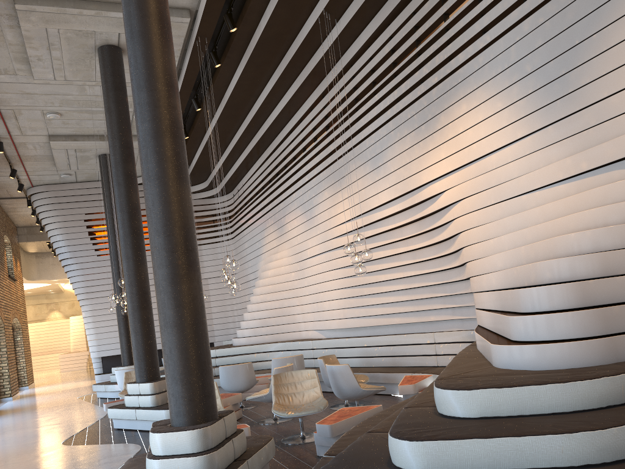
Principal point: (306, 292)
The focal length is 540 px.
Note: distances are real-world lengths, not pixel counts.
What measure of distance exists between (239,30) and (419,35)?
311 centimetres

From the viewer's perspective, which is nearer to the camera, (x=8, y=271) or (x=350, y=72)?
(x=350, y=72)

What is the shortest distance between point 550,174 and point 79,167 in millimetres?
12574

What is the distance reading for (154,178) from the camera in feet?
13.8

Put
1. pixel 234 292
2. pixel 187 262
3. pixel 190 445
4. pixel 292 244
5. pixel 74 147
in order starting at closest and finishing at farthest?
1. pixel 190 445
2. pixel 187 262
3. pixel 234 292
4. pixel 292 244
5. pixel 74 147

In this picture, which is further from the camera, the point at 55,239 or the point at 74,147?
the point at 55,239

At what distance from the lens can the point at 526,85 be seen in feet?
16.8

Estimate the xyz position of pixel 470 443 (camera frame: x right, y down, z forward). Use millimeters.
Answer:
(826, 756, 2710)

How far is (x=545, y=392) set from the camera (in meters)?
2.94

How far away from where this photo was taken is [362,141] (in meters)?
8.18

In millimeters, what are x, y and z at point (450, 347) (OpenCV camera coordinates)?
(2149, 821, 8036)

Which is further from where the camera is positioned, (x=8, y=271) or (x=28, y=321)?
(x=28, y=321)

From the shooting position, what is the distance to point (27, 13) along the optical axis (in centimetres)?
739

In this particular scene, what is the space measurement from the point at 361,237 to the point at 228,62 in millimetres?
4363

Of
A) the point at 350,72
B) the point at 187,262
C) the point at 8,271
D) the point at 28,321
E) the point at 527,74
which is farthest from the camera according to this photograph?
the point at 28,321

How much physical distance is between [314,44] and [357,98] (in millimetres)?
1065

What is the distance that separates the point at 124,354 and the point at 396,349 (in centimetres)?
742

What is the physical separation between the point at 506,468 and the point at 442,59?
508 centimetres

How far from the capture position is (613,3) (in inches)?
166

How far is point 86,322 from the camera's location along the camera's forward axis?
1638cm

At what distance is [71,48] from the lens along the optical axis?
8402mm

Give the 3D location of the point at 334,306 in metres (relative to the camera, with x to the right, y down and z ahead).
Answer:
(0.52, 0.26, 9.88)

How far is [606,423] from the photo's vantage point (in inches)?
104
